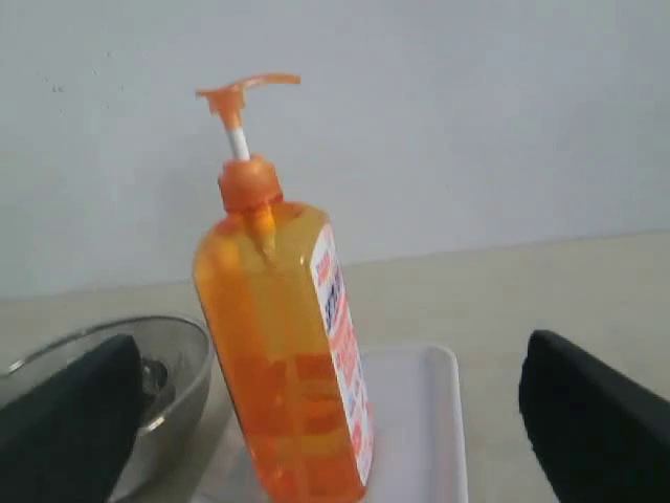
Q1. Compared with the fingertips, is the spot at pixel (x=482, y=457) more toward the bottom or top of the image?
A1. The spot at pixel (x=482, y=457) is nearer the bottom of the image than the fingertips.

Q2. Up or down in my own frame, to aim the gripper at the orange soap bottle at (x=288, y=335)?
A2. To aim directly at the orange soap bottle at (x=288, y=335), the end effector must shift, in its own frame, down.

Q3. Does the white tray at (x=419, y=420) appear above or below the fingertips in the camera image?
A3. In the camera image, the white tray at (x=419, y=420) is below the fingertips.

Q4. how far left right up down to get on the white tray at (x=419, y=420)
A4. Just 74 mm to the right and 224 mm down.

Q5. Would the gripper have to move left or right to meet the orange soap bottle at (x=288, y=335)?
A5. From what I can see, left.

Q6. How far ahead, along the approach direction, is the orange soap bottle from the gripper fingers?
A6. Something like 169 mm.

